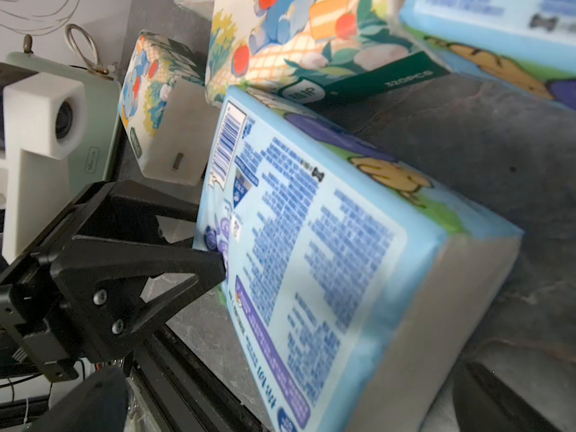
Before grasping the light blue pack at (369, 264), what lateral and vertical alignment move is needed? A rough figure will do. 2 cm to the right, 3 cm up.
